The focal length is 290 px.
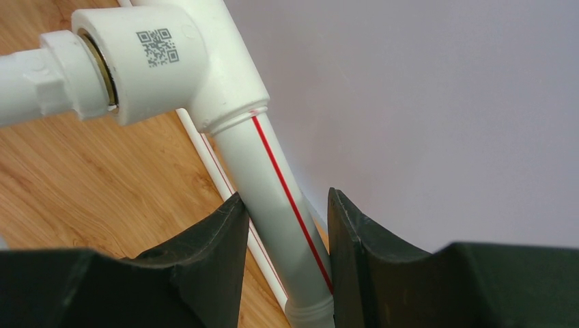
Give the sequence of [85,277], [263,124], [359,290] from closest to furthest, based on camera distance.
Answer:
[85,277], [359,290], [263,124]

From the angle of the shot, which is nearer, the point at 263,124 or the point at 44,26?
the point at 263,124

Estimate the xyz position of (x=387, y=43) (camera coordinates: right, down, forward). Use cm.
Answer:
(14.0, -16.5, 40.5)

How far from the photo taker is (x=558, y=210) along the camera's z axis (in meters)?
0.423

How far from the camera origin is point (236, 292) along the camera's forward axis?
11.6 cm

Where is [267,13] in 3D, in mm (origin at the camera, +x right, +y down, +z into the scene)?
(-30, -238, 466)

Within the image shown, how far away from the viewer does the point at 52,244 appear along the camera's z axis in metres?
0.366

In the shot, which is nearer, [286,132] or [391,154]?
[391,154]

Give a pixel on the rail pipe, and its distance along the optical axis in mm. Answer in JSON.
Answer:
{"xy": [273, 198], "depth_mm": 117}

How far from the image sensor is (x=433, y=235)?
0.570 meters

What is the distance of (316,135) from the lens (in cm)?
56.9

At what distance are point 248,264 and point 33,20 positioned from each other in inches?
19.67

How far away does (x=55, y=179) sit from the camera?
0.382m

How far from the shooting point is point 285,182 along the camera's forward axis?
119 millimetres

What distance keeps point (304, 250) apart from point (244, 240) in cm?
3.0

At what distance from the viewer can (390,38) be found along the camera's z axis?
39.9 cm

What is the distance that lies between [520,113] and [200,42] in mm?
433

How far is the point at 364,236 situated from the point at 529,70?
1.291 feet
